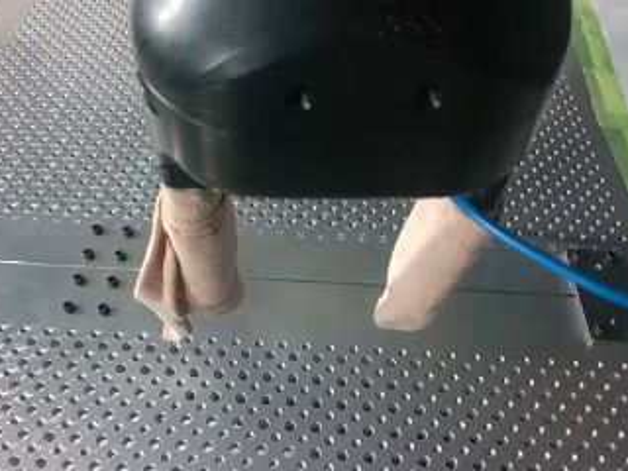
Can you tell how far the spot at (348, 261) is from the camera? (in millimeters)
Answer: 559 mm.
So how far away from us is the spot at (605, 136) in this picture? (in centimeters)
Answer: 69.1 cm.
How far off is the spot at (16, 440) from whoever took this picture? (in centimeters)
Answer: 43.3 cm.
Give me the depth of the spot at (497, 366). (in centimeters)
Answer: 49.5 cm.
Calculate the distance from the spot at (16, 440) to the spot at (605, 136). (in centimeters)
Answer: 66.0 cm.
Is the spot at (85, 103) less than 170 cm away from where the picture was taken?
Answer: Yes.
